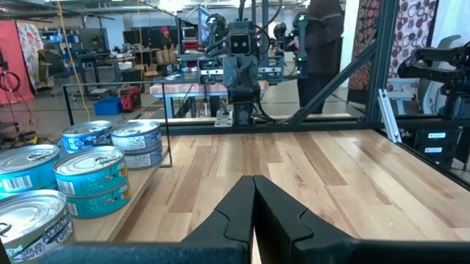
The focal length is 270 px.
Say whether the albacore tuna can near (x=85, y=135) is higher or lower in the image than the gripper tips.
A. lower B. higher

B.

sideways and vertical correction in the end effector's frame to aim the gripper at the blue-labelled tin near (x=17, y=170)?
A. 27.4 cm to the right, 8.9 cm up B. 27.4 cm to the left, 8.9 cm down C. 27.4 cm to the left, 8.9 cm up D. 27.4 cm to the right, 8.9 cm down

B.

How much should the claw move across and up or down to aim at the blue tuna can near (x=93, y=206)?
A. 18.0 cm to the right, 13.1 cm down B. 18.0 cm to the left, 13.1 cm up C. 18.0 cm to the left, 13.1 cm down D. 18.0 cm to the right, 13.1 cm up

C.

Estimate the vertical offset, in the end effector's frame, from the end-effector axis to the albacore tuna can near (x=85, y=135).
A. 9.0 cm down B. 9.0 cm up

A.

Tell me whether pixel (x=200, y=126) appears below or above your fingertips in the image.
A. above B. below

A.

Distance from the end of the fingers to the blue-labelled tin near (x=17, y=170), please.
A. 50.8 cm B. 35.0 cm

B.

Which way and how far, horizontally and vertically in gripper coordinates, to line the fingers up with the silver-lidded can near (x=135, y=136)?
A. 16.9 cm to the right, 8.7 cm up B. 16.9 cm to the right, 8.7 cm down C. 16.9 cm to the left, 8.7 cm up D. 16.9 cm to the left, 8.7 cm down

D.

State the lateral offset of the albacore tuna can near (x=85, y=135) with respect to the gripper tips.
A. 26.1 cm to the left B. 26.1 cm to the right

A.

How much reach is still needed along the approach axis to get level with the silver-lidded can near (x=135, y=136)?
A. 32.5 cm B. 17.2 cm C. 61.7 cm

A.

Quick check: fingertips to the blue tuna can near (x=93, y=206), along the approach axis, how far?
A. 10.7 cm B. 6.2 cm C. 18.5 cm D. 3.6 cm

C.

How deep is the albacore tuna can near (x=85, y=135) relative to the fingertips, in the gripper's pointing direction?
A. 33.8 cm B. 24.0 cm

A.

